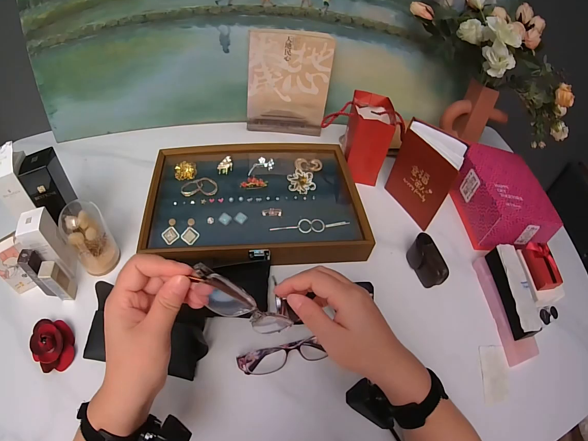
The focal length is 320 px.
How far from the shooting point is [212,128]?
69.2cm

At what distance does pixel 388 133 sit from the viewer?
0.526m

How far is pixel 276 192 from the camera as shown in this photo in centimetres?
54.6

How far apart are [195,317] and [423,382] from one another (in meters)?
0.262

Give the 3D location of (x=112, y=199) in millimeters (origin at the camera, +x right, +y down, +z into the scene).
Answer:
(-329, -47, 516)

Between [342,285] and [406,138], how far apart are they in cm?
36.4

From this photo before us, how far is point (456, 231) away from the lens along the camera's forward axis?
576 millimetres

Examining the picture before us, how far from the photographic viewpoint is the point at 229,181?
559 mm

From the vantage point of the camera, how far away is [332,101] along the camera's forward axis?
2.375 feet

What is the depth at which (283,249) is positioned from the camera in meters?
0.455

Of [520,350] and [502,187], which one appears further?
[502,187]

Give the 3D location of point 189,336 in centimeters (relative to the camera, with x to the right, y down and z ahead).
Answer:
(-12.4, 13.8, 34.8)

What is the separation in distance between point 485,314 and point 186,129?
0.716 meters

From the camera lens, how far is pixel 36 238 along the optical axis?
0.327 meters

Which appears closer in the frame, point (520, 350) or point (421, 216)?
point (520, 350)

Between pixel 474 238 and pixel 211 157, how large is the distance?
52.9cm

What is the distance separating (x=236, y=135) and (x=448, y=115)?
0.473 m

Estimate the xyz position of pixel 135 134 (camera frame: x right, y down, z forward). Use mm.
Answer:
(-355, -209, 651)

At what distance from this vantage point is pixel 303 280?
280mm

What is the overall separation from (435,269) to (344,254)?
0.490 ft
